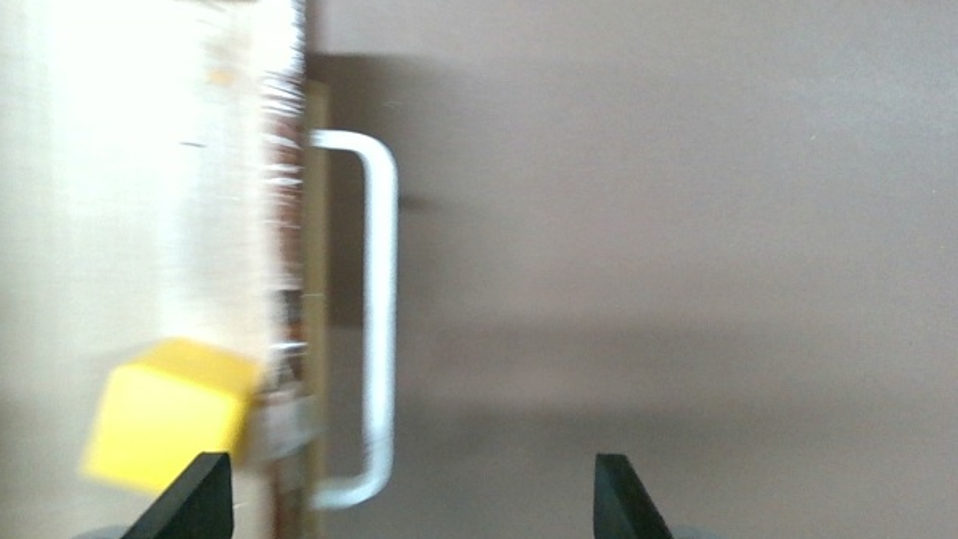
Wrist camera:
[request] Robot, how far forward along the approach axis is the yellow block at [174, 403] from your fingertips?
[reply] 8.4 centimeters.
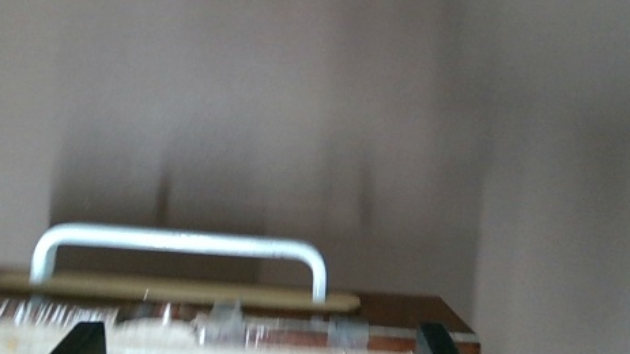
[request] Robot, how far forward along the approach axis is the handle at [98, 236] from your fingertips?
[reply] 19.9 centimeters.
